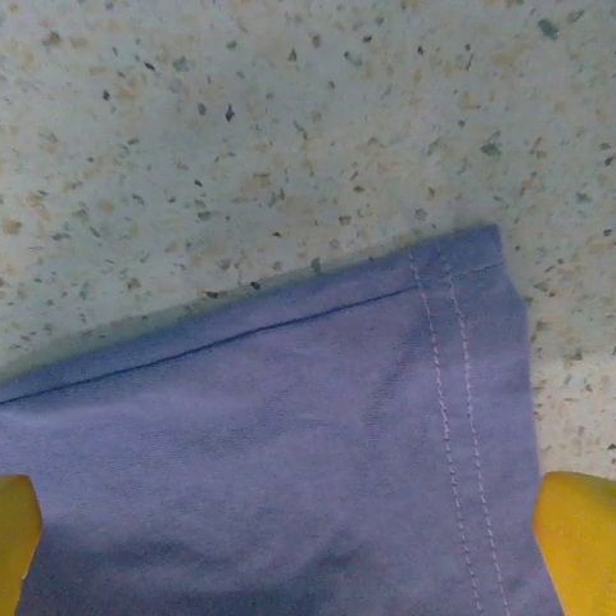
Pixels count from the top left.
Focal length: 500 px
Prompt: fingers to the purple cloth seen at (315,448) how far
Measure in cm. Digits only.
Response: 2.8

